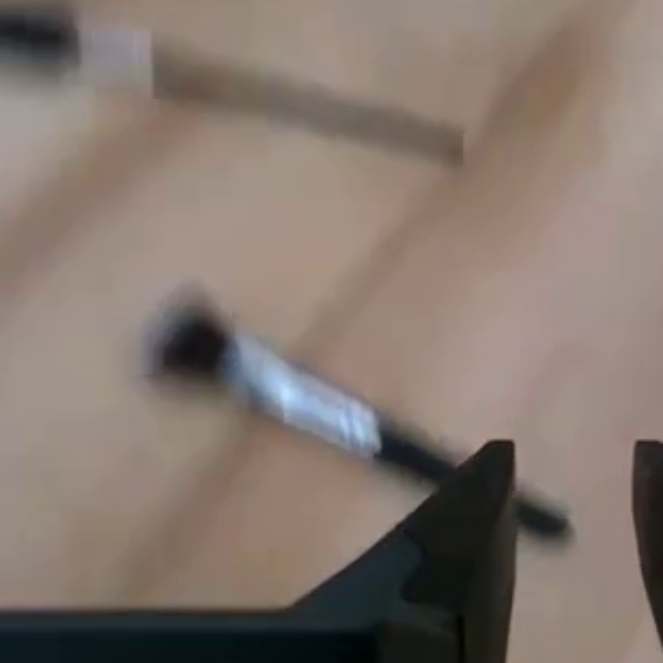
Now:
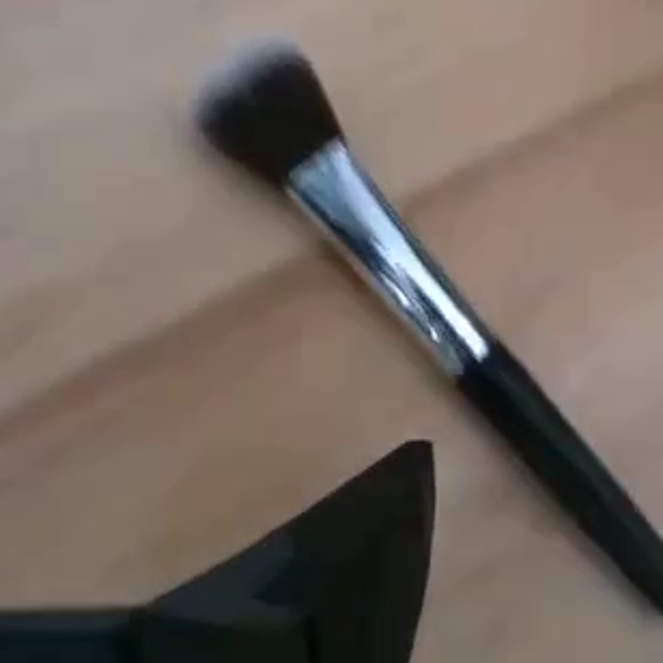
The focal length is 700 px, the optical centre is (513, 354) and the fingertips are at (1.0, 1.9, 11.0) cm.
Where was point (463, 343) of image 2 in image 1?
[368, 434]
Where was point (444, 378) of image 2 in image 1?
[364, 459]
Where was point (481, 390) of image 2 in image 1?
[396, 454]
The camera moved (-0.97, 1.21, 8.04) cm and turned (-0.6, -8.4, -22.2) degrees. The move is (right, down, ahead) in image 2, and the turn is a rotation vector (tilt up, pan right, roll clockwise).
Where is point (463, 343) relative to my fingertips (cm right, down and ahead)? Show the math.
Match in image 1: (368, 434)
Lens distortion: small
Without the rotation = (368, 434) rotated by (0.6, 8.4, 22.2) degrees = (453, 385)
Shift in y = 385 − 343 = 42 px
Pixels from centre = 385 − 354 = 31 px
Depth = (focal length × move down − pixels from centre × move ahead) ÷ shift = (700 × 1.21 − 31 × 8.04) ÷ 42 = (847 − 249.24) ÷ 42 = 597.76 ÷ 42 = 14.2 cm
Right of the camera = (x − centre x) × depth ÷ focal length = (463 − 513) × 14.2 ÷ 700 = -1.0 cm
Down from the camera = (y − centre y) × depth ÷ focal length = (343 − 354) × 14.2 ÷ 700 = -0.2 cm
From the fingertips = (right, down, depth) − fingertips = (-1.0, -0.2, 14.2) − (1.0, 1.9, 11.0) = (-2.0, -2.1, 3.2) cm
Between the fingers? no
